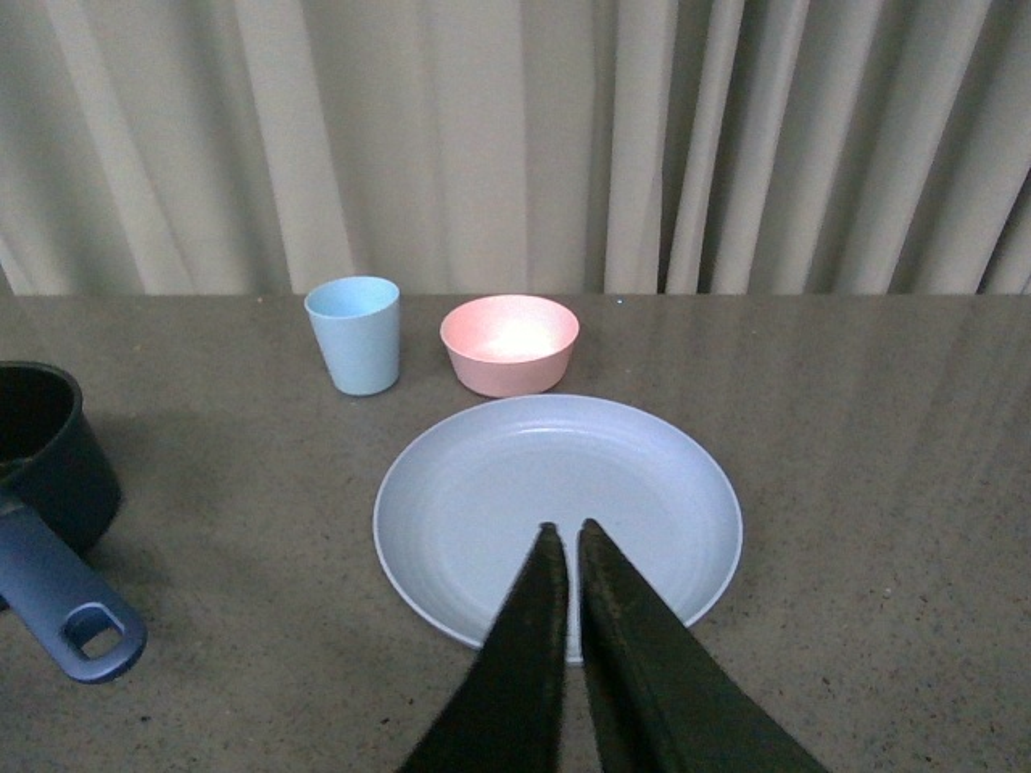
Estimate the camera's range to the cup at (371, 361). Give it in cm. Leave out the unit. 52.8
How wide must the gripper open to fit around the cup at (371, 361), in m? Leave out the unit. 0.065
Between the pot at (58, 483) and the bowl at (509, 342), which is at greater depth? bowl
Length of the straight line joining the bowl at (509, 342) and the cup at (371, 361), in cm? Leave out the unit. 13.7
